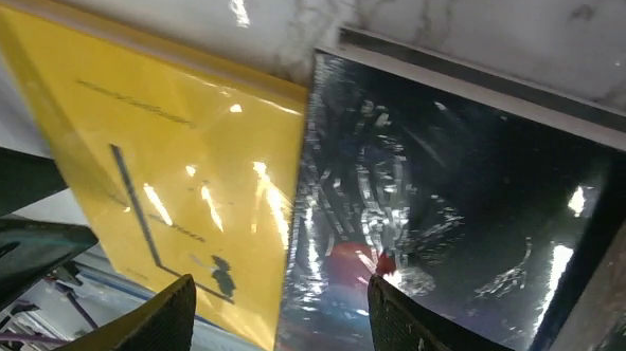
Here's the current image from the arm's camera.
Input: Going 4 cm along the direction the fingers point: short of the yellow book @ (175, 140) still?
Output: yep
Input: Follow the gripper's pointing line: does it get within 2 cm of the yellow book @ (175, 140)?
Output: nope
